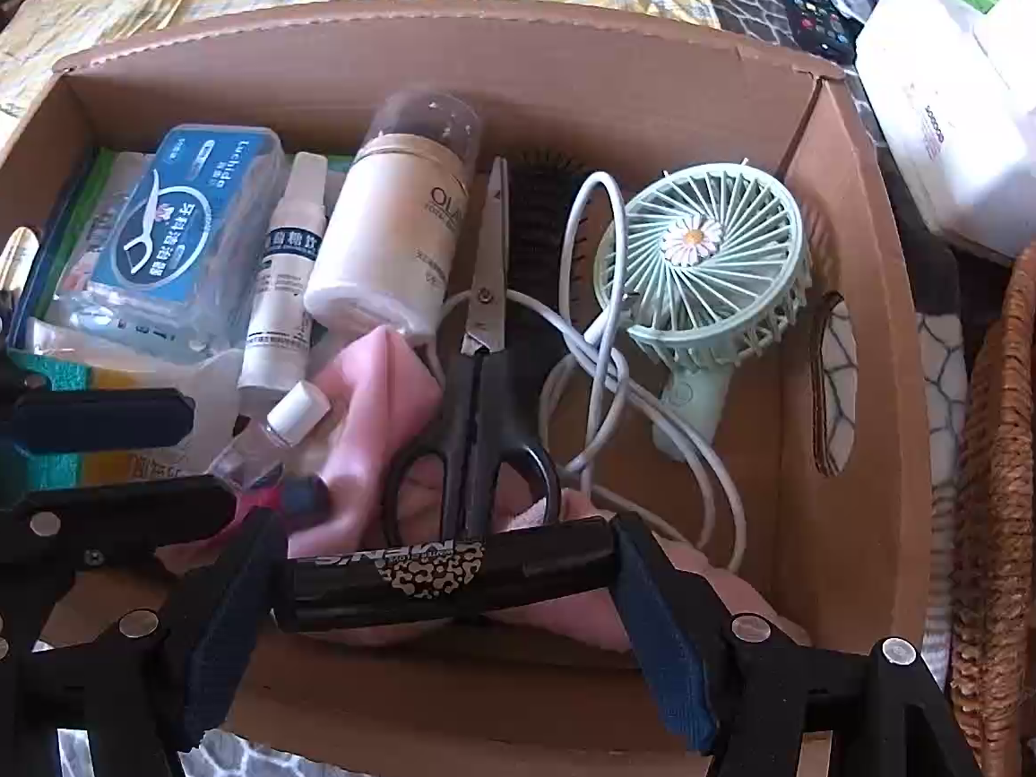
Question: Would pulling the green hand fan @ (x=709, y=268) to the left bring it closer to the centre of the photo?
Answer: Yes

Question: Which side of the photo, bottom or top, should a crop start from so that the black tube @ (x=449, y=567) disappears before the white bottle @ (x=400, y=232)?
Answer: Bottom

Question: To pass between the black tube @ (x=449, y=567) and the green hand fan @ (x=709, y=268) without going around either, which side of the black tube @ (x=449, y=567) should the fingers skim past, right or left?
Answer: Right

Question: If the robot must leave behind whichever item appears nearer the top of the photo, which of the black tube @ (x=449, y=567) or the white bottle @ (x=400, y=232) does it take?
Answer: The black tube

